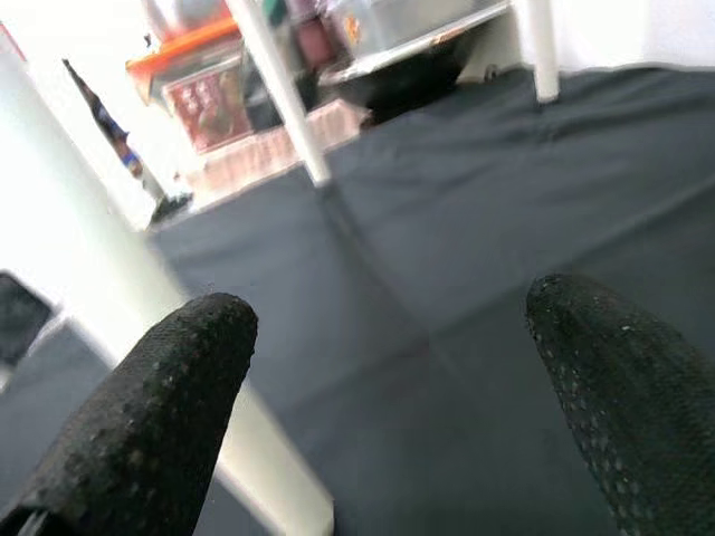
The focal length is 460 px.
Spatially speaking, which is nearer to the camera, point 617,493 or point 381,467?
point 617,493

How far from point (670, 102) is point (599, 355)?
0.52m

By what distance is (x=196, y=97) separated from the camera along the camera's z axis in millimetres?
1095

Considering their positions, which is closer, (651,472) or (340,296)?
(651,472)

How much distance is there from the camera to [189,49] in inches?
41.75

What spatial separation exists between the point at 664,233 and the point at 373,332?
203 mm

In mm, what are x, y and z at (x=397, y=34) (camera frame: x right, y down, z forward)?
(59, -412, 803)

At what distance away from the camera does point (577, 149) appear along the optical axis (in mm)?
453

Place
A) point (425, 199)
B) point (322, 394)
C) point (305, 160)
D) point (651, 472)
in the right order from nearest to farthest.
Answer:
point (651, 472) → point (322, 394) → point (425, 199) → point (305, 160)

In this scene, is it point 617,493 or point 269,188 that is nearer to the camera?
point 617,493

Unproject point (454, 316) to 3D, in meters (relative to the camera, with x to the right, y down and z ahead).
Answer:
(0.059, 0.032, 0.299)

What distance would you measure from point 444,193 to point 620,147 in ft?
0.55

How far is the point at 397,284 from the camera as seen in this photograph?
0.35m

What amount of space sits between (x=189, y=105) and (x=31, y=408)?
0.90 m

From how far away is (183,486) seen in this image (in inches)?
2.61

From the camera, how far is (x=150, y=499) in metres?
0.06

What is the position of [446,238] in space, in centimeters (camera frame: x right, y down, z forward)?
(7.0, -2.5, 39.0)

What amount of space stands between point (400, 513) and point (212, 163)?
3.545 ft

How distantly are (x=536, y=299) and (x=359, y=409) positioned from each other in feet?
0.60

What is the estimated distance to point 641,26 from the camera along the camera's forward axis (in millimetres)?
572

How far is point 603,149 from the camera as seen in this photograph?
0.43 metres

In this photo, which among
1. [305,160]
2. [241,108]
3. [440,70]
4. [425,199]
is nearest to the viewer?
[425,199]

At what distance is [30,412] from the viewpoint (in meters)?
0.37
